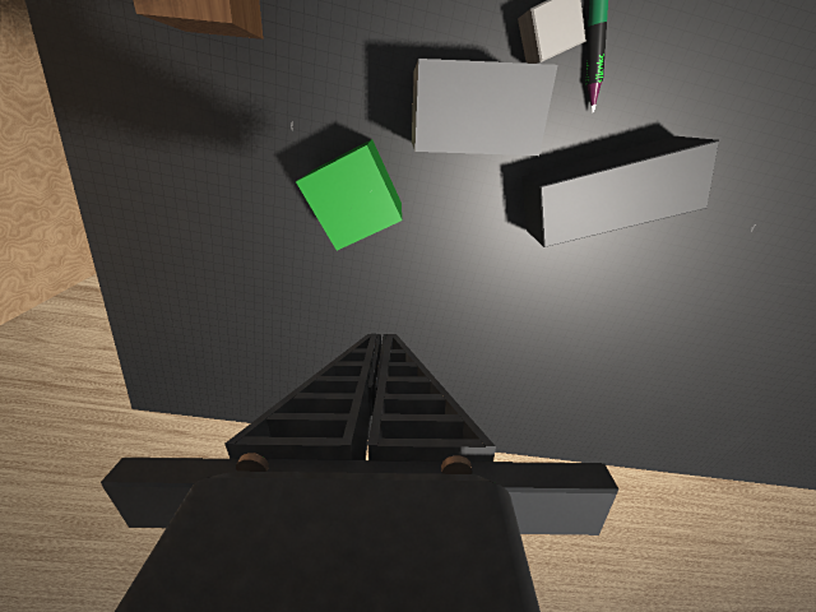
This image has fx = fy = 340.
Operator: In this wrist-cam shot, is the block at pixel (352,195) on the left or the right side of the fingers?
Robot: Left
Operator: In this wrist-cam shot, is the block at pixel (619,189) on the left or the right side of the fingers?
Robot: Right
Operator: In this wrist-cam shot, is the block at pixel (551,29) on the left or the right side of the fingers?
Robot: Right
